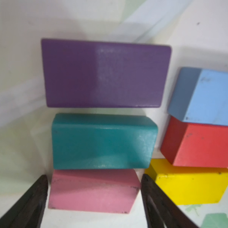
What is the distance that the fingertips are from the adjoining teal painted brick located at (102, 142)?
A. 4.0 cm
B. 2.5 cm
A
